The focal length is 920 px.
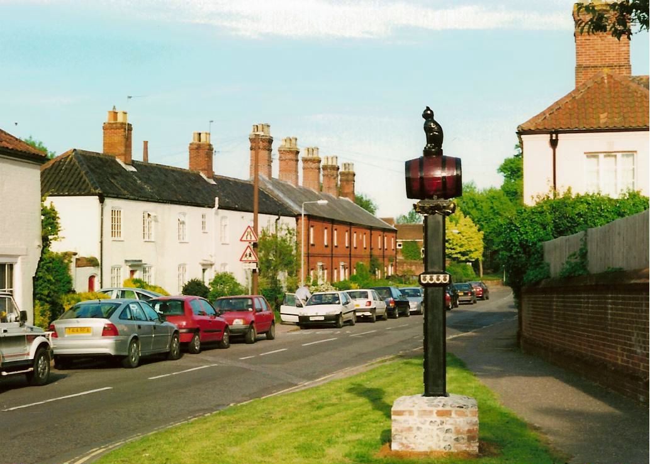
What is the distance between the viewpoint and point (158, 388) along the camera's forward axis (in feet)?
56.1

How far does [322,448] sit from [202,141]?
50.1 meters

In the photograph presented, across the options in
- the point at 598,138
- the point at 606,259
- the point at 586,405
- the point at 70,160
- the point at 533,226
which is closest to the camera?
the point at 586,405

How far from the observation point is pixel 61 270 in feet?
108

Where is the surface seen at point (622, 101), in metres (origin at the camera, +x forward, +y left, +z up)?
(29.75, -9.66, 4.24)

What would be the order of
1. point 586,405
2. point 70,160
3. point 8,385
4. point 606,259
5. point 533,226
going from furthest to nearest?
1. point 70,160
2. point 533,226
3. point 8,385
4. point 606,259
5. point 586,405

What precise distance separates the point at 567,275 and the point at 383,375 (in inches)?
157

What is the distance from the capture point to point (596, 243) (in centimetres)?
1588

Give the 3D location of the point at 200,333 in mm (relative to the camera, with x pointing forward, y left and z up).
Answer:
(26250, 3569, -2911)

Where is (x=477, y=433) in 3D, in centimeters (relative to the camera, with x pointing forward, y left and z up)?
(862, -143, -190)

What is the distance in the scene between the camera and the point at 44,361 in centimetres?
1820

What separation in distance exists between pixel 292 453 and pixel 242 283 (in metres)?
46.9

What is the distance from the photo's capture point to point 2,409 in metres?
14.4

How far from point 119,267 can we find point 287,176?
102 ft

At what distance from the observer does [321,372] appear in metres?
20.4

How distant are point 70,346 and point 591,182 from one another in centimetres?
1713

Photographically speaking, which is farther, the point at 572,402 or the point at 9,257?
the point at 9,257

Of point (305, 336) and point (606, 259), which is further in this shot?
point (305, 336)

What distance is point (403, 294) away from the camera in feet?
183

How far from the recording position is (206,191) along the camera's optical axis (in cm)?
5431

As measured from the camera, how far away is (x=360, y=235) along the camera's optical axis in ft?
262

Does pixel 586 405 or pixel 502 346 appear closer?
pixel 586 405

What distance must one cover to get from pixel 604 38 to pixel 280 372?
18.2 metres
